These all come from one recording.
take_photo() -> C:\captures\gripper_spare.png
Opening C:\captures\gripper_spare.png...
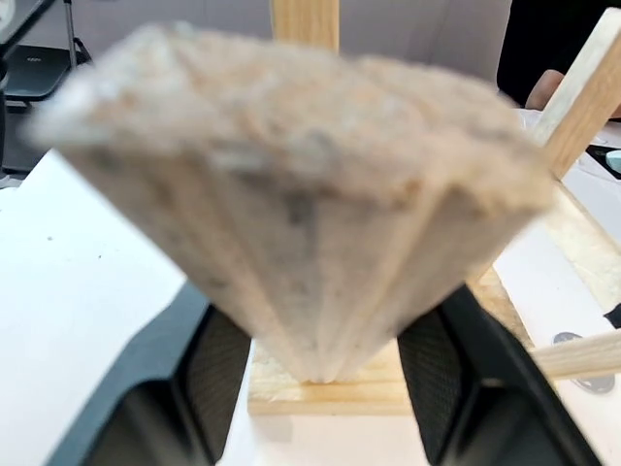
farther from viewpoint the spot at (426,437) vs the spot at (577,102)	the spot at (577,102)
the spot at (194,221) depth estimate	0.047 metres
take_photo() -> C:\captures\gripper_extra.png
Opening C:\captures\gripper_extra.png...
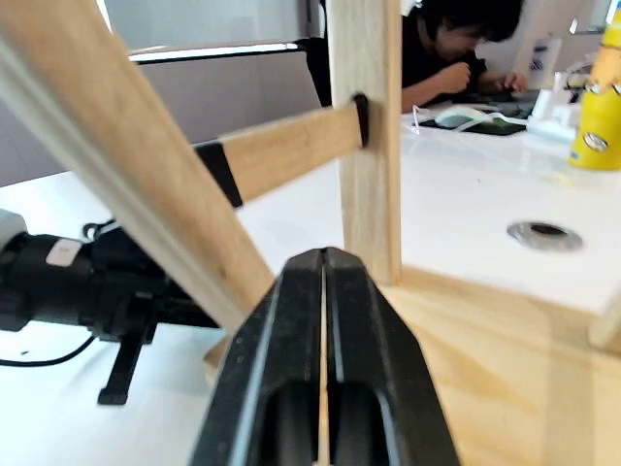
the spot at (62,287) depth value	0.154 metres
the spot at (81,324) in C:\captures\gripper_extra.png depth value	0.161 metres
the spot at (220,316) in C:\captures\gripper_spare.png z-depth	0.066 metres
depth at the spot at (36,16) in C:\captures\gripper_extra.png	0.072 metres
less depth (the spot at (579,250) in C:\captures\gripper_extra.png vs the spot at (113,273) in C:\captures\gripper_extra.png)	the spot at (113,273) in C:\captures\gripper_extra.png
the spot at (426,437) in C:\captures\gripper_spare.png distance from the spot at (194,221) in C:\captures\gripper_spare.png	0.072 metres
